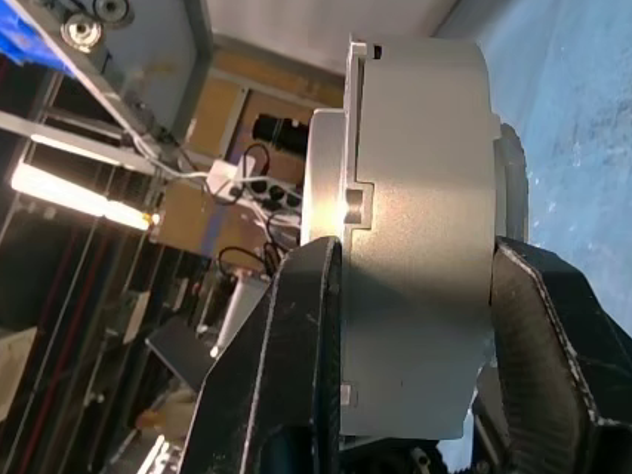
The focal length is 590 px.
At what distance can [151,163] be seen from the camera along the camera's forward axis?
3.813 ft

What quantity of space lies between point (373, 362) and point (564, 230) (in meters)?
0.237

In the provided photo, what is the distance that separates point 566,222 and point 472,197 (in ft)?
0.781

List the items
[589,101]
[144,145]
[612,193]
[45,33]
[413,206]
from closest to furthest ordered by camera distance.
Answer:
[413,206] → [612,193] → [589,101] → [45,33] → [144,145]

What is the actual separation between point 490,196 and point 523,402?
0.033 meters

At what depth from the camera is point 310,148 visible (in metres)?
0.112

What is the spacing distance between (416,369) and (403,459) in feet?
0.441

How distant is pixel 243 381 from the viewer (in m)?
0.069

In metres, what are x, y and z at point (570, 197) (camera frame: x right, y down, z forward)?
(0.139, -0.021, 0.312)

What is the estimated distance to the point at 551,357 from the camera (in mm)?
71

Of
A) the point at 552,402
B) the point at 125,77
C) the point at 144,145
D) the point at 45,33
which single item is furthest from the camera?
the point at 144,145

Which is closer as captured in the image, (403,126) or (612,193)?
(403,126)

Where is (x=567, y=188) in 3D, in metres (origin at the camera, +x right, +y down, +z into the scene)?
(0.141, -0.027, 0.320)

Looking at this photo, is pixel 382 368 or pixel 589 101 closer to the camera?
pixel 382 368

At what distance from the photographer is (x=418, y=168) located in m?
0.097

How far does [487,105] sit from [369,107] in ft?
0.071

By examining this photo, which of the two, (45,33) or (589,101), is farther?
(45,33)

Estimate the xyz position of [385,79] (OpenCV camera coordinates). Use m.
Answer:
(0.013, -0.029, 0.105)

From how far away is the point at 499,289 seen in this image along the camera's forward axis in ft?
0.304

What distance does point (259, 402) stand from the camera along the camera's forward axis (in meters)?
0.065

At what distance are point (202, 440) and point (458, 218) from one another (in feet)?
0.174

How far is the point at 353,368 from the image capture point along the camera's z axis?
0.106m

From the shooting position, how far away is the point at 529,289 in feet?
0.260
